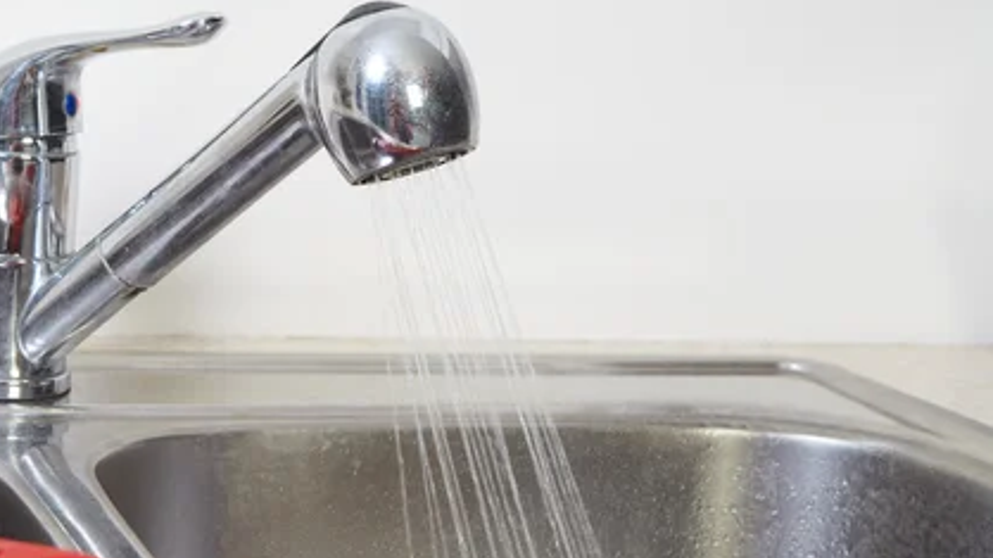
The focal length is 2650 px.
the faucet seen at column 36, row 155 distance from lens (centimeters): 98.6
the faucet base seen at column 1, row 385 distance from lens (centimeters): 100.8
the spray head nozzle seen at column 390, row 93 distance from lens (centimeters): 86.5
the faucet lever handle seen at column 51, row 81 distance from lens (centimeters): 97.4
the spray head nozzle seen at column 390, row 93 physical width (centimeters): 5.4
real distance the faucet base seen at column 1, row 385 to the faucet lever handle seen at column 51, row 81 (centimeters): 12.0
